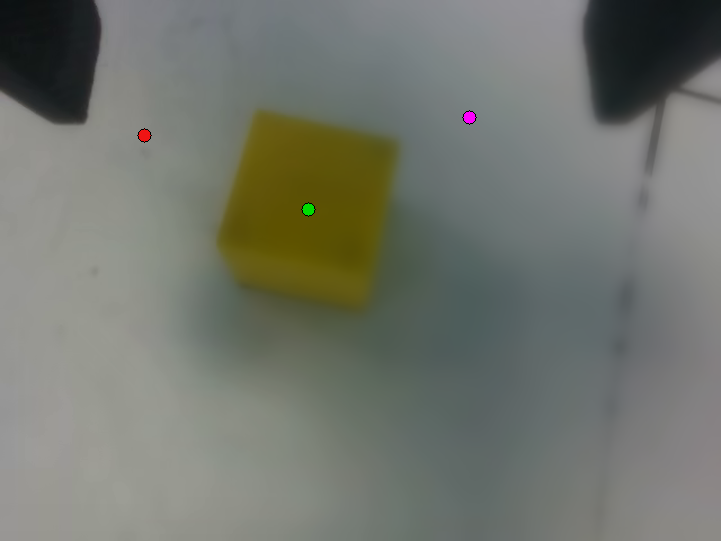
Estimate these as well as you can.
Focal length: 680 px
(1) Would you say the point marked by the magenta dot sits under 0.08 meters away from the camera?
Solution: no
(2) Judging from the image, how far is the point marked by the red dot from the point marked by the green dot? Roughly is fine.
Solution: approximately 0.06 meters
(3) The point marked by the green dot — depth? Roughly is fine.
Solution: approximately 0.15 meters
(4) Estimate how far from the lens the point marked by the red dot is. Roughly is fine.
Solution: approximately 0.18 meters
